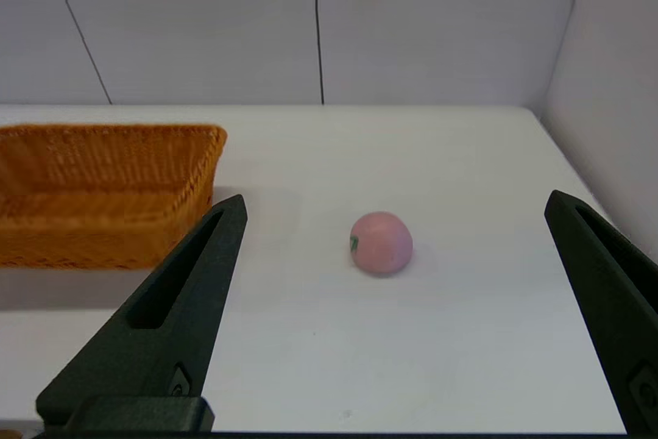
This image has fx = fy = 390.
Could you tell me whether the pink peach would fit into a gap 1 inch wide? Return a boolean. false
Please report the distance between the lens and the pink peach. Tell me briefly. Around 14 inches.
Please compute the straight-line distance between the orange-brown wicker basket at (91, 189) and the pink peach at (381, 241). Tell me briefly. My estimate is 15 inches.
